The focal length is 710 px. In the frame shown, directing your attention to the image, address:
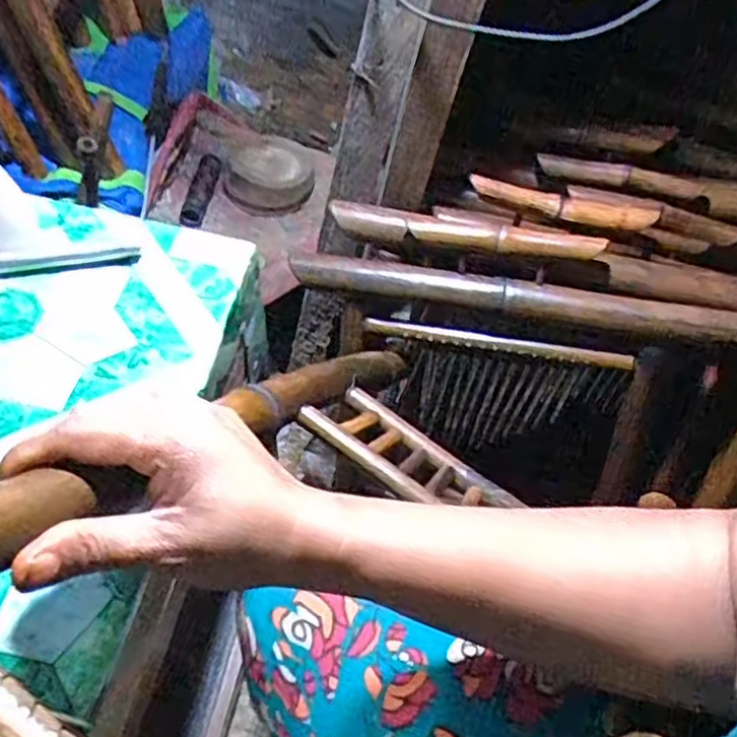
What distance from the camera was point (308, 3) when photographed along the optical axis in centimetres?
149.7

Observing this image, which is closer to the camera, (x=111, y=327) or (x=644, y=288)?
(x=111, y=327)

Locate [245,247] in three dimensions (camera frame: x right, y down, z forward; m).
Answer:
(-0.082, -0.081, 0.469)

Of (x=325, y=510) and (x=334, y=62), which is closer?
(x=325, y=510)

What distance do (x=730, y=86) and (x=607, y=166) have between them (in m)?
0.199

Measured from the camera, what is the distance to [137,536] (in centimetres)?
26.8

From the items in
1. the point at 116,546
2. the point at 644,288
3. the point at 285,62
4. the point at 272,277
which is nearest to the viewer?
the point at 116,546

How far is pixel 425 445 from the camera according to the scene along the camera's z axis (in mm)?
501

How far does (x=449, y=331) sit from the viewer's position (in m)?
0.617

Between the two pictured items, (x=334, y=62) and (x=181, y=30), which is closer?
(x=181, y=30)

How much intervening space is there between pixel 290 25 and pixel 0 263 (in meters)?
1.251

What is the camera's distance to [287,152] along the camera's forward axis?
36.25 inches

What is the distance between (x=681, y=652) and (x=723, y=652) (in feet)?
0.060

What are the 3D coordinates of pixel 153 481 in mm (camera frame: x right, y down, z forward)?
(-85, 45, 279)

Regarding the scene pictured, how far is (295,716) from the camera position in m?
0.428

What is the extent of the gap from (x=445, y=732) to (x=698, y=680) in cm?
13.9

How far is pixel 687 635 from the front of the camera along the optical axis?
1.011 feet

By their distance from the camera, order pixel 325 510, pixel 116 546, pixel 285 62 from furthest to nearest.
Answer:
pixel 285 62, pixel 325 510, pixel 116 546

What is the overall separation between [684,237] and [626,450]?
200 mm

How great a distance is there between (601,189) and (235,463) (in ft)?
1.624

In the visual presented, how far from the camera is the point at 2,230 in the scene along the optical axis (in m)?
0.432

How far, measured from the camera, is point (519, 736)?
0.378 metres

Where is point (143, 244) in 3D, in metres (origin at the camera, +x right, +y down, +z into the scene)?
(-0.148, -0.082, 0.463)
